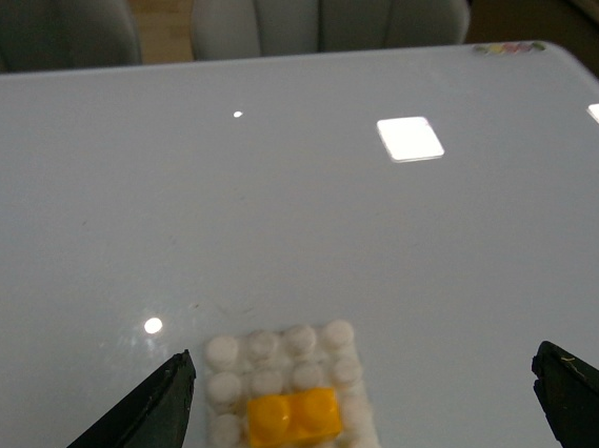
[request] Am I right that the yellow block is wider than 0.6 inches? (Y/N)
[reply] Y
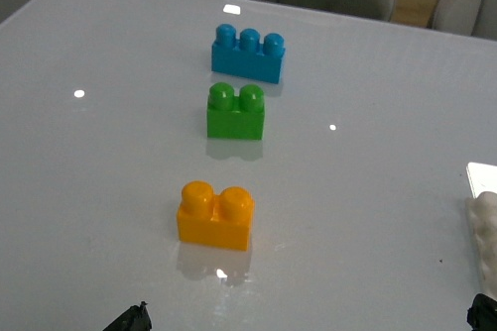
[request] Am I right that the blue three-stud plastic brick located at (241, 56) is wider than 3 inches? (Y/N)
[reply] N
